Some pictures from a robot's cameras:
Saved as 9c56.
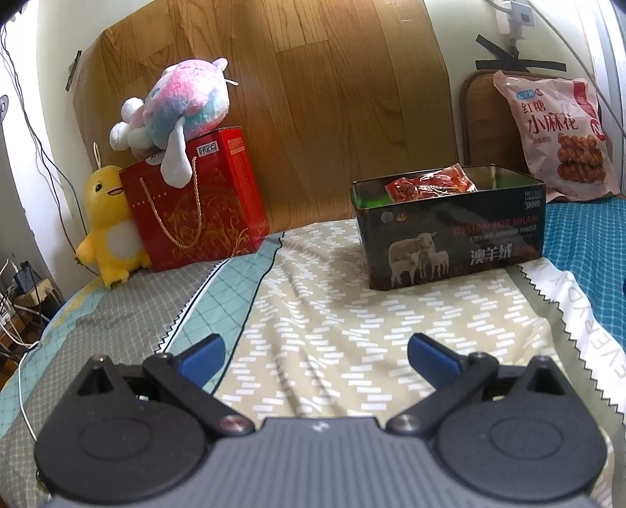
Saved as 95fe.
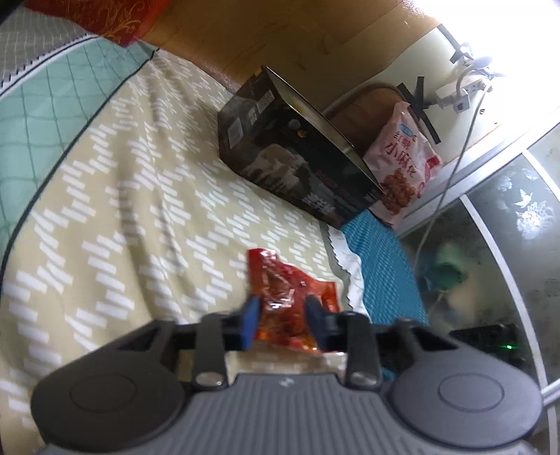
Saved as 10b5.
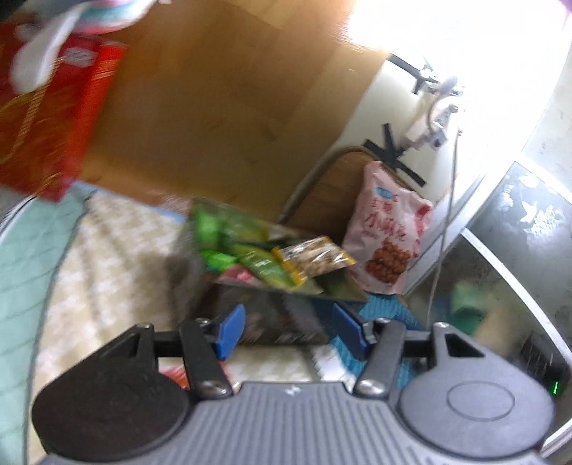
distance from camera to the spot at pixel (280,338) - 0.264 meters
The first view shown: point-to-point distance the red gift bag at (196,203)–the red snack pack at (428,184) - 0.330 meters
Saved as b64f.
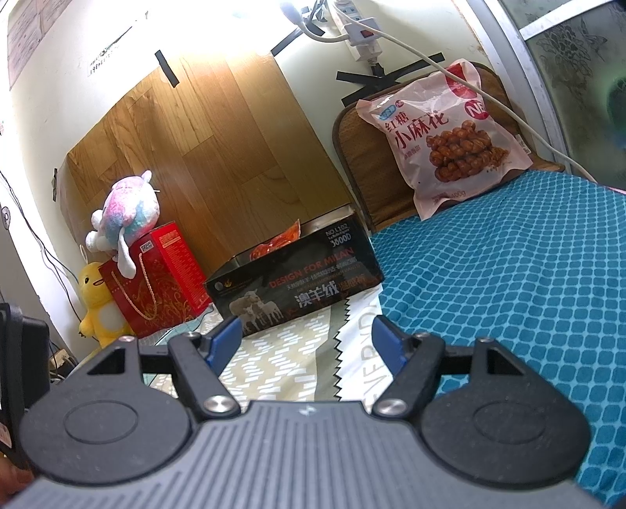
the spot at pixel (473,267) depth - 0.239 meters
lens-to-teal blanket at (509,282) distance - 0.186 meters
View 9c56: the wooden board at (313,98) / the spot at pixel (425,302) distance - 0.365 meters
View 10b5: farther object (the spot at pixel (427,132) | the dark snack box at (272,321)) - the spot at pixel (427,132)
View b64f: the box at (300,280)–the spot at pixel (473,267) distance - 0.183 meters
